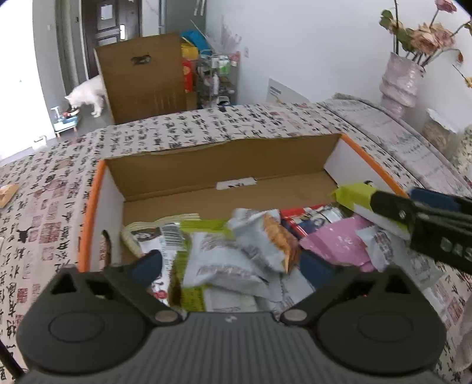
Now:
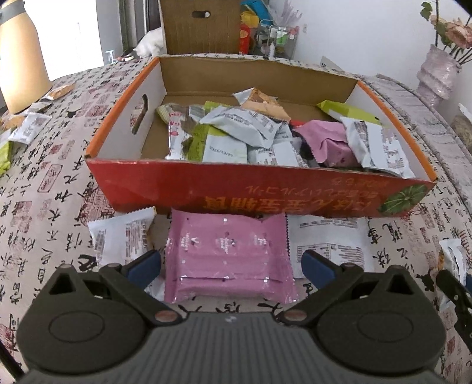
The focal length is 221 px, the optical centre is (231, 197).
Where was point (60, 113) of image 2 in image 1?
[11, 232]
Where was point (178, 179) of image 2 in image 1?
out of view
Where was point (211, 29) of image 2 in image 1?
[153, 74]
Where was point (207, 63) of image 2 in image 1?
[167, 158]
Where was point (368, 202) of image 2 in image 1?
hidden
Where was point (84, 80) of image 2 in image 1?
[27, 174]
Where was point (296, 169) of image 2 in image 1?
hidden
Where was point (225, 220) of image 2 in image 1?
out of view
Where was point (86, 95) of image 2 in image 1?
[33, 203]
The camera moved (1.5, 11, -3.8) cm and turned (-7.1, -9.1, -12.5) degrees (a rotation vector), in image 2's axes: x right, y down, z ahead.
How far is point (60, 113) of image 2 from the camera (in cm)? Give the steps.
Match in image 1: (11, 232)
Lens distortion: too large to triangulate
Depth by eye ~ 29.2 cm
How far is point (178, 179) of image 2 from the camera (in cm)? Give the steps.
Match in image 1: out of view, so can't triangulate
Depth by eye ~ 14.7 cm
